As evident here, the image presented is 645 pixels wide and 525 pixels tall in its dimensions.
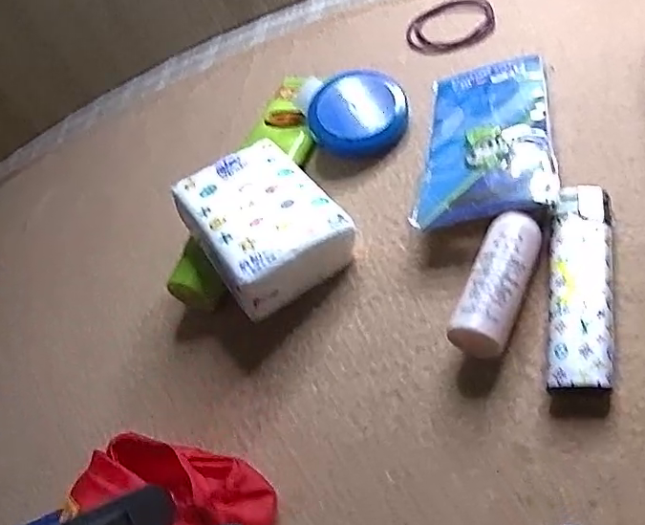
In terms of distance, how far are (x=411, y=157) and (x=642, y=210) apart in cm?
11.1

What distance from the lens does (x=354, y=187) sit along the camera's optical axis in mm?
281

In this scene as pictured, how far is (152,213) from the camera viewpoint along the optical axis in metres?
0.361

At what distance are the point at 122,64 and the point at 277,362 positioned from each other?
0.387 metres

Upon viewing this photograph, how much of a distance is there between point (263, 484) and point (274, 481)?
0.012 m

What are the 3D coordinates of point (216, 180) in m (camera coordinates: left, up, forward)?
(0.048, 0.038, 0.262)

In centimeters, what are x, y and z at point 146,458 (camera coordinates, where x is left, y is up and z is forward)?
(7.0, -7.3, 21.2)

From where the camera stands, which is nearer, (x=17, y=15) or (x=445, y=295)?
(x=445, y=295)

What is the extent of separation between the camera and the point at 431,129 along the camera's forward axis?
0.895 feet

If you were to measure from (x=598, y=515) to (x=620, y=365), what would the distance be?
5.1cm

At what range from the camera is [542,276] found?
20.6 cm

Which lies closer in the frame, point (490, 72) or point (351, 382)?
point (351, 382)

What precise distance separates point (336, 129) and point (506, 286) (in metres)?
0.128

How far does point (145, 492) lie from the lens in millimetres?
188

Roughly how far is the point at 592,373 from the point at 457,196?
0.090 meters

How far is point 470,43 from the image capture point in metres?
0.303

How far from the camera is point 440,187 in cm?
23.7

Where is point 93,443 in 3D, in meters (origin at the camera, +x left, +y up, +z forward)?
(0.121, -0.088, 0.280)

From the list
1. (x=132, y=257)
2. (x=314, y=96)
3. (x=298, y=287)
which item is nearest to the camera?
(x=298, y=287)

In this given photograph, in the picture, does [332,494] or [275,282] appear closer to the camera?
[332,494]

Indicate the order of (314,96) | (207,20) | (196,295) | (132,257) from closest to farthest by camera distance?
(196,295) < (314,96) < (132,257) < (207,20)

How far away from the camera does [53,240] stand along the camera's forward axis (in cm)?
42.1

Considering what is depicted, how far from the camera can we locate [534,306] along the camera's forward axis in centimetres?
20.2
